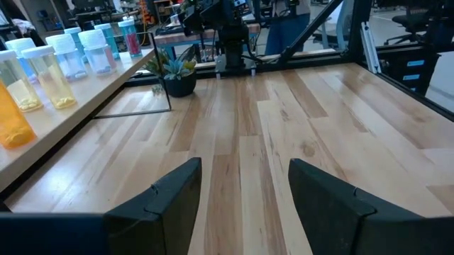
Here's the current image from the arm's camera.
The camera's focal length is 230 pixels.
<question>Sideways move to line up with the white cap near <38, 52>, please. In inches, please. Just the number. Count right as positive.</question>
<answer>-8.1</answer>
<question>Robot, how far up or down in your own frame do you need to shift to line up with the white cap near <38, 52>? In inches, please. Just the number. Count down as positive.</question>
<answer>-2.0</answer>
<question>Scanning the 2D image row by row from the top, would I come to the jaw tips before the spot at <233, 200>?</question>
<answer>yes</answer>
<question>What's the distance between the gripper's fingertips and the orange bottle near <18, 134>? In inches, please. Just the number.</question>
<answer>7.8</answer>
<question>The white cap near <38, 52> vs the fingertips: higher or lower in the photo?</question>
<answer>higher</answer>
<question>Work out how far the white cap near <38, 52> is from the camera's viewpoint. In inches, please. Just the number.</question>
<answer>9.2</answer>
